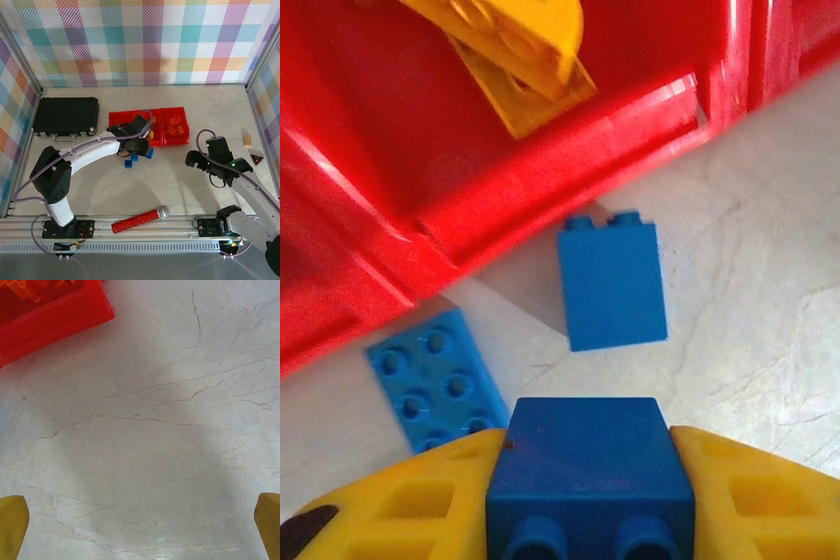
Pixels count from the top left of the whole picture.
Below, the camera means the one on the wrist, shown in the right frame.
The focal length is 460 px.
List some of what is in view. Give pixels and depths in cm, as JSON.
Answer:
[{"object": "red containers", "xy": [452, 199], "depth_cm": 12.7}, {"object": "yellow lego", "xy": [510, 47], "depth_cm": 13.6}, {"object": "dark blue lego", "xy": [590, 467], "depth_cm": 7.5}, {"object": "blue brick", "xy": [613, 283], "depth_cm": 14.4}, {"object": "flat blue plate", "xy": [435, 379], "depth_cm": 15.4}]

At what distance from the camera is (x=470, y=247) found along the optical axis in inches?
5.44

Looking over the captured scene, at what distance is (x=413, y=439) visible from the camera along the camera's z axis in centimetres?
15.5

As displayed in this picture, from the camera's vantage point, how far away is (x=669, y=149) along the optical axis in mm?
143

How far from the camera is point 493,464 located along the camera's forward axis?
76 millimetres

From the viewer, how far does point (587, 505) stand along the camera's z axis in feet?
0.22

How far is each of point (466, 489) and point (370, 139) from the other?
0.404 ft

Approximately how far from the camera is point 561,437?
85 mm

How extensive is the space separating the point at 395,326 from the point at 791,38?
162mm

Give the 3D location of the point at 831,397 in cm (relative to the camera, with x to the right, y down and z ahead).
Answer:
(11.1, 4.8, 18.0)

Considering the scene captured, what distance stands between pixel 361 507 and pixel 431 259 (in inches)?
3.06

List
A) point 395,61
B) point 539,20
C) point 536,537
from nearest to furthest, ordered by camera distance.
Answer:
point 536,537, point 539,20, point 395,61

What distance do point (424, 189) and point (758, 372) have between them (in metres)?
0.15

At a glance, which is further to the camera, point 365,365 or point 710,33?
point 365,365

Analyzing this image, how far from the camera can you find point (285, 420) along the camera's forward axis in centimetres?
17.3

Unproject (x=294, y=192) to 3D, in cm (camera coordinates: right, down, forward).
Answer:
(-5.8, -1.9, 10.3)

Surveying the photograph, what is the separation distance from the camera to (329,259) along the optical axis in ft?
0.39

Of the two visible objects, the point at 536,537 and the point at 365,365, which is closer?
the point at 536,537
